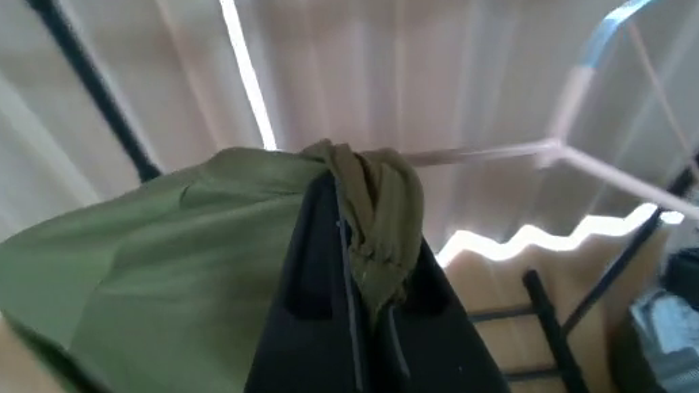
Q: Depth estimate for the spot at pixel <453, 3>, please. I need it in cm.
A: 71.4 cm.
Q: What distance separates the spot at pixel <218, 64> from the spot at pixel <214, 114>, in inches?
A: 4.7 in.
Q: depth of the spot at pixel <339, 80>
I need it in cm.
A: 79.6 cm.
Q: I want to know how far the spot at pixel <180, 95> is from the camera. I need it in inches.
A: 30.8 in.
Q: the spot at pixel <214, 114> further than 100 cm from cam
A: No.
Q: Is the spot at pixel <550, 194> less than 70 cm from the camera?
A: No.
